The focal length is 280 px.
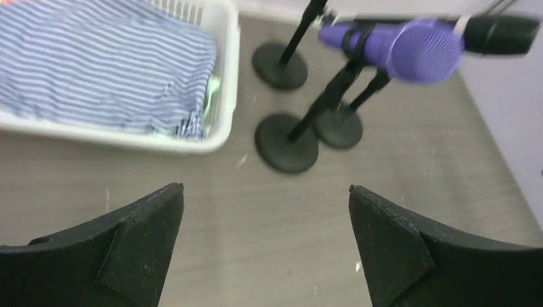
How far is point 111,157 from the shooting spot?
365 millimetres

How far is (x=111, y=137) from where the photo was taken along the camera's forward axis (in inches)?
10.75

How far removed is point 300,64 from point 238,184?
27.3 cm

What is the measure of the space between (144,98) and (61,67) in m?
0.100

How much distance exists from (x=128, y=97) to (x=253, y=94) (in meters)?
0.207

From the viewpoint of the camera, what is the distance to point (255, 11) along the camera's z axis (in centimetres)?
58.6

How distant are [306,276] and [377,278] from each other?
12.07 inches

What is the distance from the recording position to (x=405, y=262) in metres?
0.088

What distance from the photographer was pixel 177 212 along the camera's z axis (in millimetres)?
140

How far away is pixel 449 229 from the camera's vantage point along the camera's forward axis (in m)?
0.086

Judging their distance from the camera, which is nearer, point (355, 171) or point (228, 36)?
point (228, 36)

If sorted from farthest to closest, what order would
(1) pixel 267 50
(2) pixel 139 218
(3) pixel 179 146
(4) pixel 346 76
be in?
(1) pixel 267 50 > (4) pixel 346 76 > (3) pixel 179 146 > (2) pixel 139 218

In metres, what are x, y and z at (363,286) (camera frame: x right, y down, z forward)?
(0.138, 0.198, 0.414)

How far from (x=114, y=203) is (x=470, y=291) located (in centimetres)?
37.2

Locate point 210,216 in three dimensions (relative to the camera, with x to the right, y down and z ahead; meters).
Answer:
(-0.083, 0.085, 0.379)

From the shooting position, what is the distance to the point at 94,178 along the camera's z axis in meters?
0.348

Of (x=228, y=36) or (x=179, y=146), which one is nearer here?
(x=179, y=146)

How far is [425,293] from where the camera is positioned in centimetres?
7.7

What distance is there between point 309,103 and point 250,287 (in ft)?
1.083

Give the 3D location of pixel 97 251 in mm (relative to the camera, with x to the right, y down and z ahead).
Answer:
(-47, 26, 74)

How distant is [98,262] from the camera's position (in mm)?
74

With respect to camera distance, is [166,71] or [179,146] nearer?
[179,146]

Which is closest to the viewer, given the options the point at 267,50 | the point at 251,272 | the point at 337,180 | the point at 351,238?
the point at 251,272
